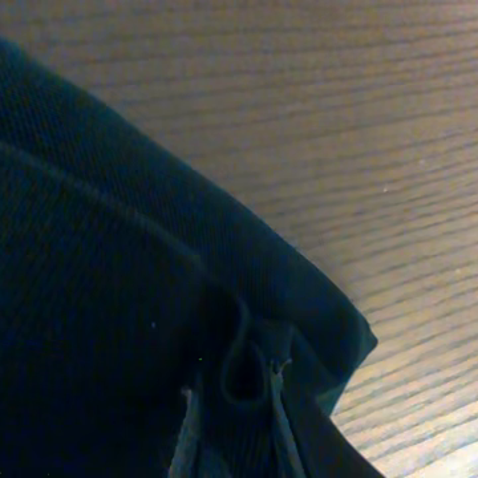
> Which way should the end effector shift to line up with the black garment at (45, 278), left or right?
left
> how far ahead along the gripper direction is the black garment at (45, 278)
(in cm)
1 cm
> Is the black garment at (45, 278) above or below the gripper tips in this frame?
above
